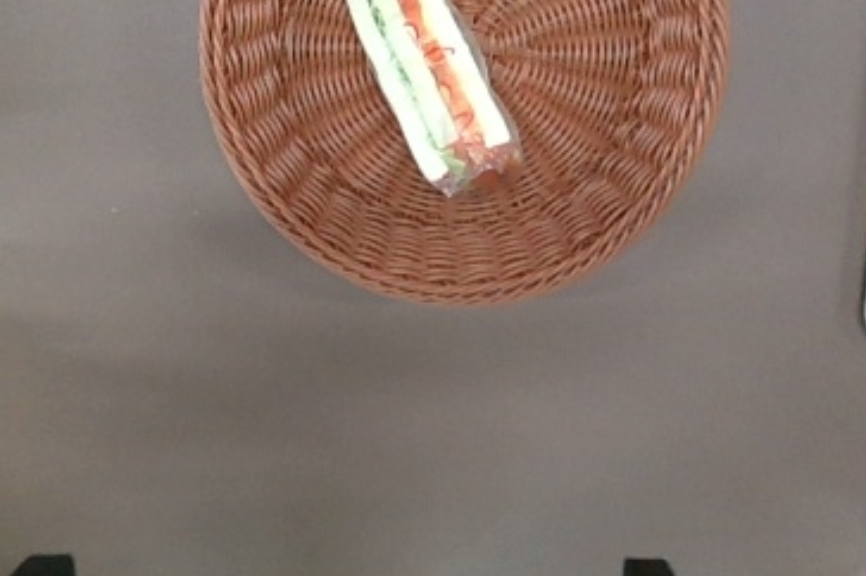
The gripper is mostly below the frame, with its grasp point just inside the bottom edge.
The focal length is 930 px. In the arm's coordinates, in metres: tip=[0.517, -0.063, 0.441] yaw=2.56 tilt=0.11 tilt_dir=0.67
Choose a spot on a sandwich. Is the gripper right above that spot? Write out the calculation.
Sandwich: pixel (429, 70)
Going straight down, the gripper lands at: (423, 179)
Offset right in the picture ≈ 0.007 m
Offset up in the picture ≈ 0.070 m
Picture right, in the arm's axes = (cos(yaw), sin(yaw)) = (cos(2.56), sin(2.56)) = (-0.836, 0.549)
Picture up, in the arm's axes = (-sin(yaw), cos(yaw)) = (-0.549, -0.836)
Move = offset right × picture right + offset up × picture up = 0.007 × (-0.836, 0.549) + 0.070 × (-0.549, -0.836) = (-0.044, -0.055) m
New position = tip + move = (0.517, -0.063) + (-0.044, -0.055) = (0.473, -0.118) m
Distance to move = √((-0.044)² + (-0.055)²) = 0.070 m
Lined up (within 0.02 m)? 0.070 ≥ 0.02, so no
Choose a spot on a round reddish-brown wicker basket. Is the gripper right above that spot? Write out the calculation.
Round reddish-brown wicker basket: pixel (610, 5)
Going straight down, the gripper lands at: (423, 179)
Offset right in the picture ≈ 0.111 m
Offset up in the picture ≈ 0.102 m
Picture right, in the arm's axes = (cos(yaw), sin(yaw)) = (cos(2.56), sin(2.56)) = (-0.836, 0.549)
Picture up, in the arm's axes = (-sin(yaw), cos(yaw)) = (-0.549, -0.836)
Move = offset right × picture right + offset up × picture up = 0.111 × (-0.836, 0.549) + 0.102 × (-0.549, -0.836) = (-0.149, -0.024) m
New position = tip + move = (0.517, -0.063) + (-0.149, -0.024) = (0.368, -0.087) m
Distance to move = √((-0.149)² + (-0.024)²) = 0.151 m
Lined up (within 0.02 m)? 0.151 ≥ 0.02, so no
